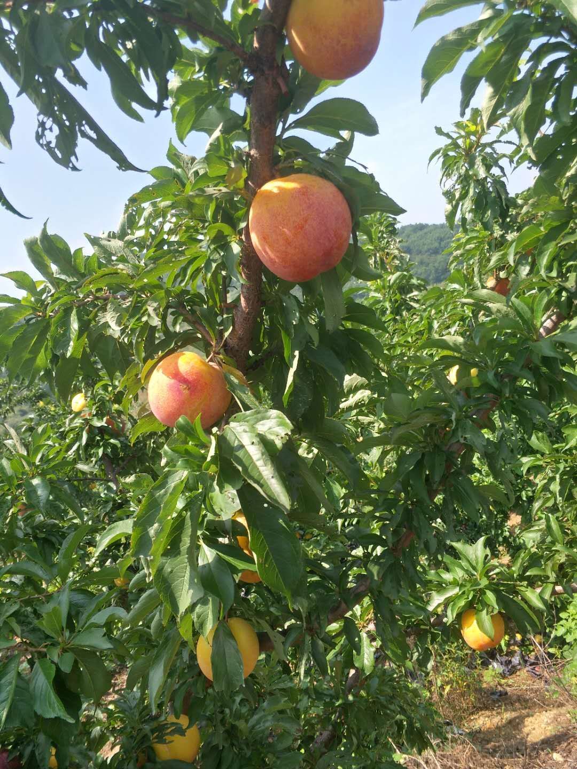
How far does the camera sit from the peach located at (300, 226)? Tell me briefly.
Somewhere near 44.0 cm.
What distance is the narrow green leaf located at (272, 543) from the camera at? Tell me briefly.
Roughly 43.7 cm.
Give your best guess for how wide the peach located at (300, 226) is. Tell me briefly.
It's about 6.9 cm across.
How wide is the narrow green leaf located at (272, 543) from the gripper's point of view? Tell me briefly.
Close to 2.9 cm.
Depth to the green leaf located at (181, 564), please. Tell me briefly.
43.1 cm.
